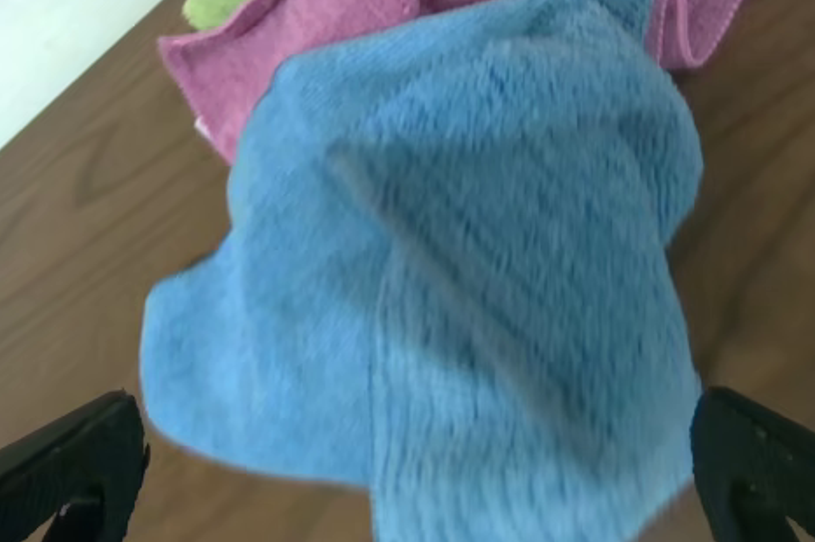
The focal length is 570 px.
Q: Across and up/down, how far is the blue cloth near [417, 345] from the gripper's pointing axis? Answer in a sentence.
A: You'd move 0.2 cm right and 2.4 cm down.
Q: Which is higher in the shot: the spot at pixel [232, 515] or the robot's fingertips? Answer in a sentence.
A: The robot's fingertips are higher in the shot.
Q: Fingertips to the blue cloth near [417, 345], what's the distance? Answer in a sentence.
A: It's 6.2 cm.
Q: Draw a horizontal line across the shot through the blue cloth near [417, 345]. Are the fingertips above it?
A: No.
